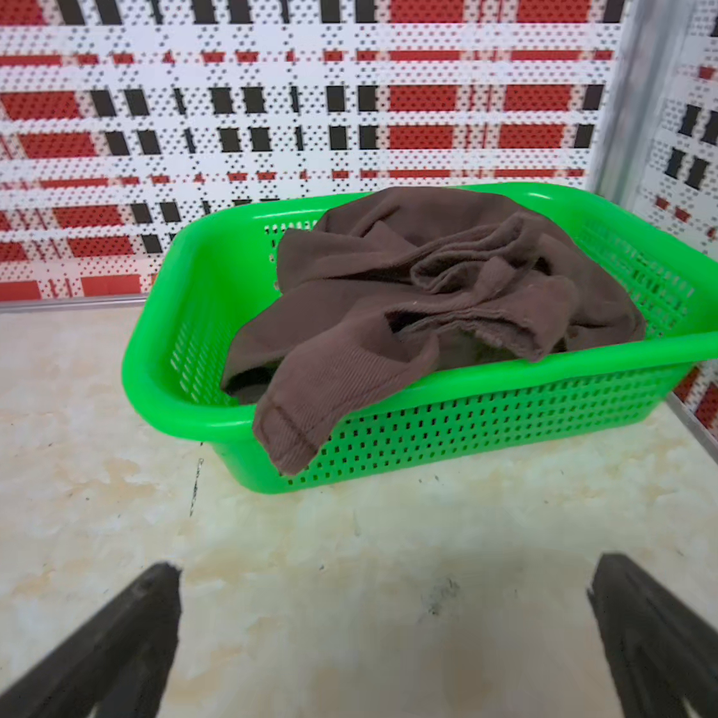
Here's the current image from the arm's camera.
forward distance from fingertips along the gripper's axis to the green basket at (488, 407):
6 in
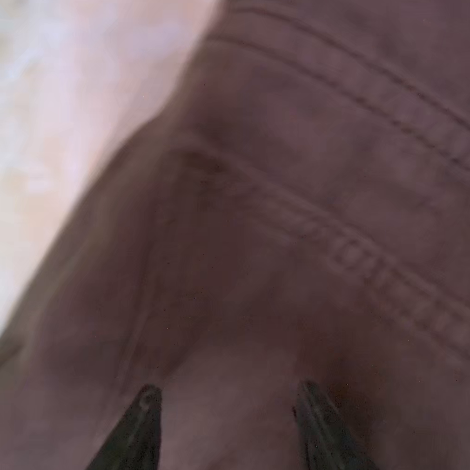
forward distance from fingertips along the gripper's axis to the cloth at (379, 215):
1 in
